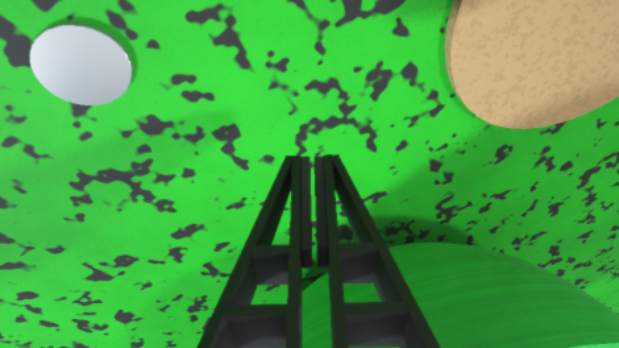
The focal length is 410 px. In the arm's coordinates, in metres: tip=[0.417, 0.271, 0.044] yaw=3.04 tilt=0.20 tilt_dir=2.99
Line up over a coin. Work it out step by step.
Coin: at (80, 63)
Where the gripper would land: (286, 84)
Error right in the picture ≈ -0.054 m
Error up in the picture ≈ 0.017 m
Picture right, in the arm's axes = (cos(yaw), sin(yaw)) = (cos(3.04), sin(3.04)) = (-0.995, 0.101)
Picture up, in the arm's axes = (-sin(yaw), cos(yaw)) = (-0.101, -0.995)
Move = error right × picture right + error up × picture up = -0.054 × (-0.995, 0.101) + 0.017 × (-0.101, -0.995) = (0.052, -0.022) m
Target = tip + move = (0.417, 0.271) + (0.052, -0.022) = (0.469, 0.249) m
Distance to move = √(0.052² + (-0.022)²) = 0.056 m
Lined up already (within 0.02 m)? 0.056 ≥ 0.02, so no
